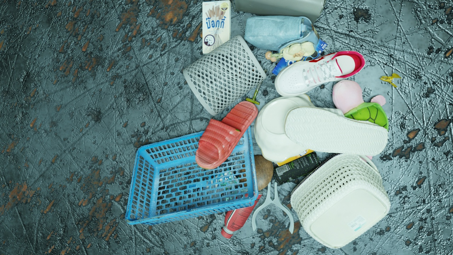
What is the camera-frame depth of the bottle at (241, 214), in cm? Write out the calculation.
Edges: (259, 193), (228, 238)
Real span across the view ≈ 16.5 cm
Span in pixels = √((259 − 228)² + (238 − 193)²) = 55 px
Focal length ≈ 320 px
Depth = focal length × real span ÷ span in pixels = 320 × 16.5 ÷ 55 = 96.0 cm
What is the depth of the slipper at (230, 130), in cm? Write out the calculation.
Edges: (247, 101), (201, 167)
Real span across the view ≈ 22.3 cm
Span in pixels = √((247 − 201)² + (167 − 101)²) = 80 px
Depth = focal length × real span ÷ span in pixels = 320 × 22.3 ÷ 80 = 89.2 cm
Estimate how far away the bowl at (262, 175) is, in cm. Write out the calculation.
Edges: (257, 154), (261, 190)
Real span across the view ≈ 10.2 cm
Span in pixels = √((261 − 257)² + (190 − 154)²) = 36 px
Depth = focal length × real span ÷ span in pixels = 320 × 10.2 ÷ 36 = 90.7 cm
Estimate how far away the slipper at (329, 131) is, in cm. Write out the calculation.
Edges: (284, 126), (388, 136)
Real span across the view ≈ 26.1 cm
Span in pixels = √((388 − 284)² + (136 − 126)²) = 104 px
Depth = focal length × real span ÷ span in pixels = 320 × 26.1 ÷ 104 = 80.3 cm
